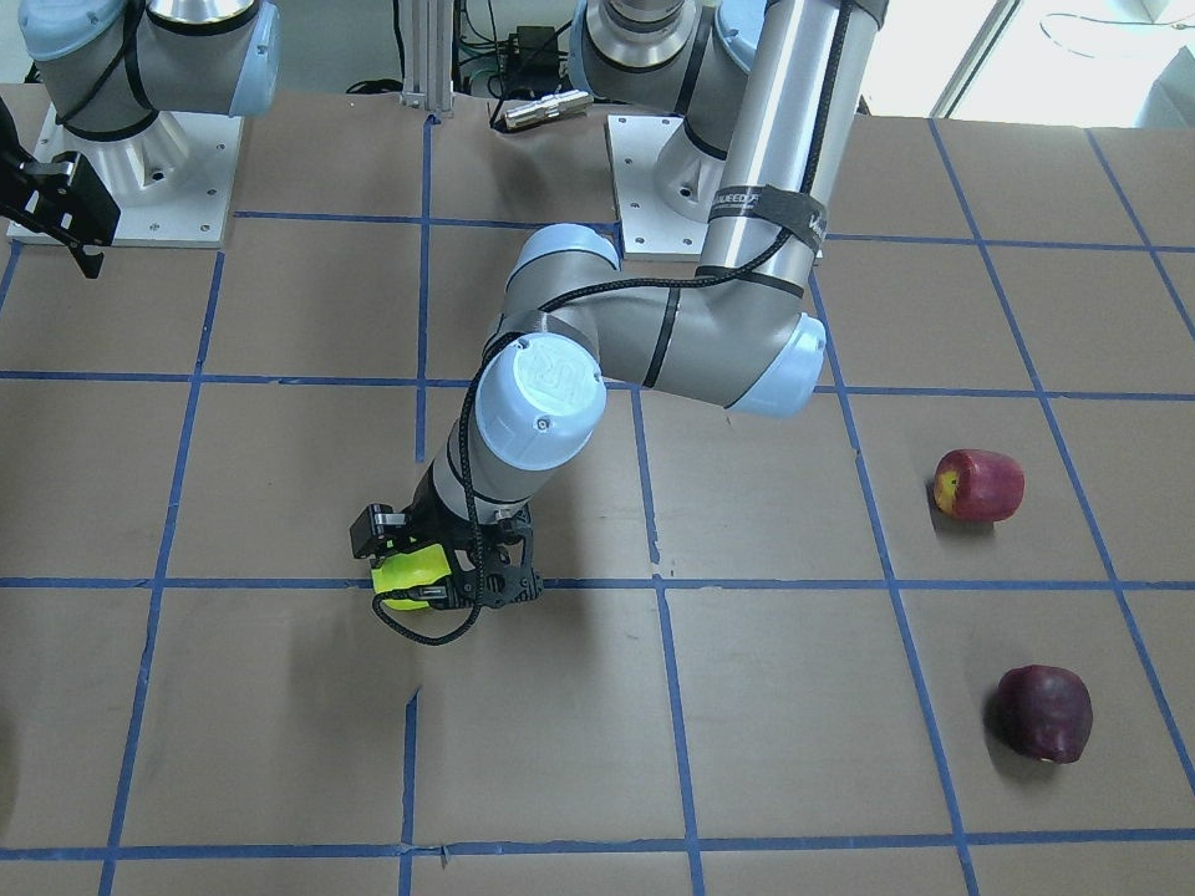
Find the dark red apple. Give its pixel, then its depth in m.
(1047, 711), 0.750 m
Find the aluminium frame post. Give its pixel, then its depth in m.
(426, 25), 1.090 m
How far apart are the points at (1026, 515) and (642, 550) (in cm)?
41.7
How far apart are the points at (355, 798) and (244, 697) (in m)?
0.139
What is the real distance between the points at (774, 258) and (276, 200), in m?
0.722
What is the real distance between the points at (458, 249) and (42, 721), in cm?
68.1
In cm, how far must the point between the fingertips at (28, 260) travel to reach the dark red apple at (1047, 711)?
89.5
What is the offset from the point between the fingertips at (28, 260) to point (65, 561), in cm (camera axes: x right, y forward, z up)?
-8.8, 23.5, -24.1
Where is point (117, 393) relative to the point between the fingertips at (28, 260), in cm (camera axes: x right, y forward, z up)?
-8.0, 33.6, -7.0
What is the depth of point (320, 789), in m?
0.750
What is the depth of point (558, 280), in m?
0.591
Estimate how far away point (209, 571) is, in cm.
85.1
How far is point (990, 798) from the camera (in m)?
0.777
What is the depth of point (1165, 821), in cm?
77.5
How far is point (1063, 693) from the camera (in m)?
0.757
